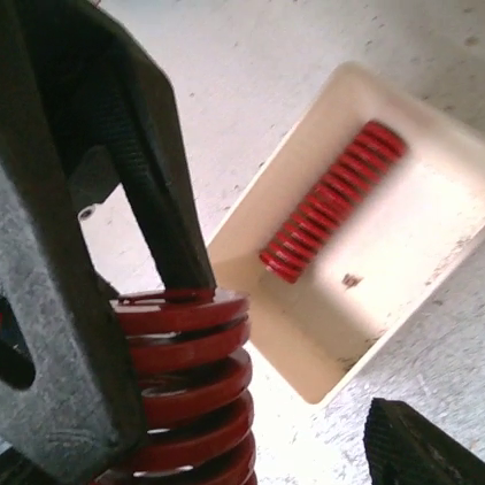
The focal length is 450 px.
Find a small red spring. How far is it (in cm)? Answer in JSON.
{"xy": [377, 148], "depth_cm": 25.5}
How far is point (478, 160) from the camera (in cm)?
24.2
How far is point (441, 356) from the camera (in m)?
0.250
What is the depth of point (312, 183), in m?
0.275
